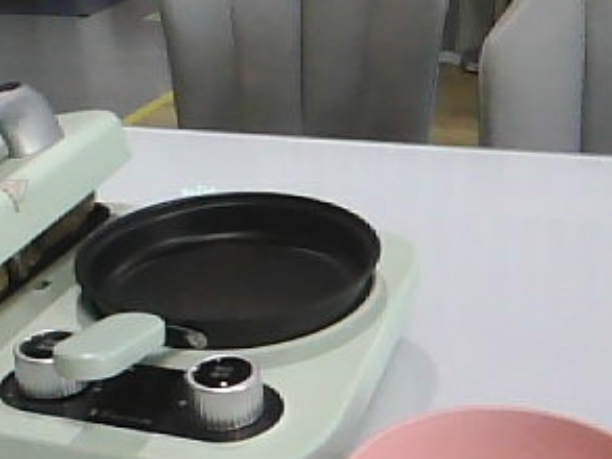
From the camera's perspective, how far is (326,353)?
48.5 cm

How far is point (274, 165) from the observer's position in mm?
911

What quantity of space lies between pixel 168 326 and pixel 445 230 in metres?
0.33

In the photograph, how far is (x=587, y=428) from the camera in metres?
0.42

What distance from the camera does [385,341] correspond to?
516mm

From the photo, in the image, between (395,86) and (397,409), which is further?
(395,86)

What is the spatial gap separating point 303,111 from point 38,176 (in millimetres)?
1391

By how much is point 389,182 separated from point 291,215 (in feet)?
0.87

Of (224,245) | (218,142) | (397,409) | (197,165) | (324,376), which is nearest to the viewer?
(324,376)

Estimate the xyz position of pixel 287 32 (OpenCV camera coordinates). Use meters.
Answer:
(-0.034, -0.353, 1.868)

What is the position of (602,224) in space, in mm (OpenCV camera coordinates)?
(219, -3, 769)

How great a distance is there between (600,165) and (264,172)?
28.6 centimetres

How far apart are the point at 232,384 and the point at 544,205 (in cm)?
44.5

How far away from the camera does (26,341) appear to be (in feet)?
1.52

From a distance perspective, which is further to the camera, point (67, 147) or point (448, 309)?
point (448, 309)

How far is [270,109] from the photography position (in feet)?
6.23

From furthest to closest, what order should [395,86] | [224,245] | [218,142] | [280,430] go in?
1. [395,86]
2. [218,142]
3. [224,245]
4. [280,430]

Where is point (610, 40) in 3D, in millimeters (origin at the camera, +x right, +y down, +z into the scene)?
(381, -235, 1319)

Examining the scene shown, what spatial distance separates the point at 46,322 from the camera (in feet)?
1.72

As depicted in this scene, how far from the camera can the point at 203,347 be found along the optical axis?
488 mm

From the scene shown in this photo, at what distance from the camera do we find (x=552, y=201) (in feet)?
2.67

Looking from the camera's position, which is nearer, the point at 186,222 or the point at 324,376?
the point at 324,376

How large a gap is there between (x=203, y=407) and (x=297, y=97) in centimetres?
151.4
